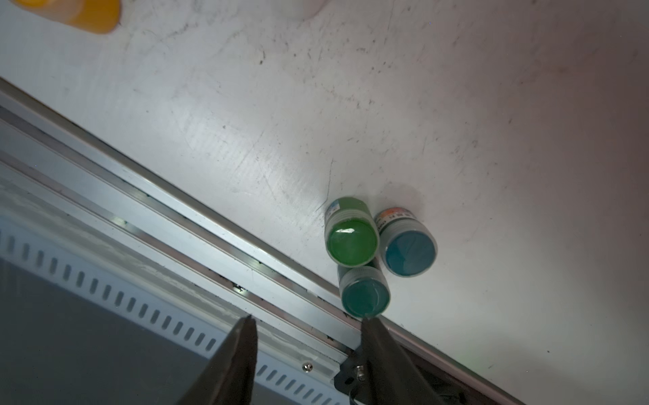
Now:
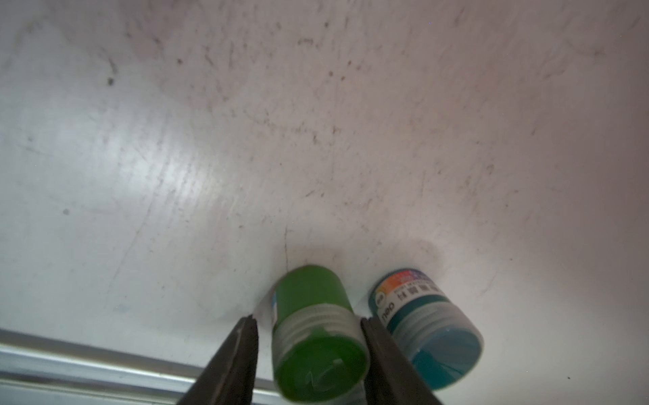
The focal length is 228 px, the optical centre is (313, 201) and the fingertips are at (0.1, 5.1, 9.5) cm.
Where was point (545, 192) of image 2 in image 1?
[520, 168]
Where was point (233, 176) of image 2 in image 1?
[308, 121]
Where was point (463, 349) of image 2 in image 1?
[419, 247]
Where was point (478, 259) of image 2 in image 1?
[463, 211]
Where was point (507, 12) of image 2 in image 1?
[490, 41]
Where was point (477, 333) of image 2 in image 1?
[433, 241]
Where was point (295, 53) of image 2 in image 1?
[354, 55]
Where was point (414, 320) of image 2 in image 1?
[395, 225]
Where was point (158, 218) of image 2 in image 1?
[265, 139]
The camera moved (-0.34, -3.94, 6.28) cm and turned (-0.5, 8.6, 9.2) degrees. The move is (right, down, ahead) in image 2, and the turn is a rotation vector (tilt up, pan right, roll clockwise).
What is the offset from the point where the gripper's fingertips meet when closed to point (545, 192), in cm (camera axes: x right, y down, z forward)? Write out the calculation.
In image 1: (520, 168)
Lens distortion: small
Without the rotation = (520, 168) rotated by (0.5, -8.6, -9.2) degrees = (458, 143)
Parallax in x = 458 − 545 = -87 px
Pixels from centre = 458 − 313 = 145 px
Depth = (focal length × move right − pixels from centre × move ahead) ÷ parallax = (228 × (-0.34) − 145 × 6.28) ÷ (-87) = (-77.52 − 910.6) ÷ (-87) = -988.12 ÷ (-87) = 11.4 cm
Right of the camera = (x − centre x) × depth ÷ focal length = (545 − 313) × 11.4 ÷ 228 = 11.6 cm
Down from the camera = (y − centre y) × depth ÷ focal length = (192 − 201) × 11.4 ÷ 228 = -0.5 cm
Offset = (right, down, depth) − fingertips = (11.6, -0.5, 11.4) − (0.1, 5.1, 9.5) = (11.5, -5.6, 1.9) cm
Between the fingers? no
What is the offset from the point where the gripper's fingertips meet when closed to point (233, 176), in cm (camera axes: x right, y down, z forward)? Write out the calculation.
In image 1: (308, 121)
Lens distortion: small, but non-square pixels can throw off triangulation
Depth by eye ≈ 8.4 cm
Right of the camera = (x − centre x) × depth ÷ focal length = (233 − 313) × 8.4 ÷ 228 = -2.9 cm
Down from the camera = (y − centre y) × depth ÷ focal length = (176 − 201) × 8.4 ÷ 228 = -0.9 cm
Offset = (right, down, depth) − fingertips = (-2.9, -0.9, 8.4) − (0.1, 5.1, 9.5) = (-3.0, -6.0, -1.1) cm
Between the fingers? no
